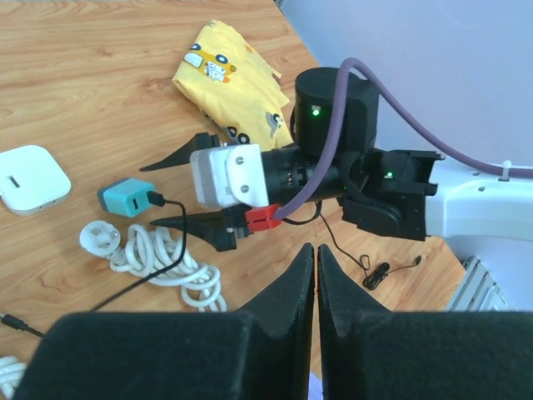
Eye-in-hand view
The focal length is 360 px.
**The yellow printed cloth at (226, 79) stays put; to reach it, must the small white adapter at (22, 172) move farther from the camera or closer to it?**
Farther

**Does the small white adapter have to be pushed rightward to align with the gripper, assuming the gripper remains in place?**
Yep

**Someone wants to drag the small white adapter to the yellow printed cloth at (226, 79). Do they drag it right or left in the picture?**
Right

**Would a person carrying the blue cube socket over to the yellow printed cloth at (226, 79) have to move it toward the right or the left side of the photo?**
Right

**i need to know: does the blue cube socket go farther from the camera or closer to the camera when it's moved to the yellow printed cloth at (226, 79)?**
Farther

**To bring the small white adapter over to the yellow printed cloth at (226, 79), does the robot need to move it down or up in the image?**
Up

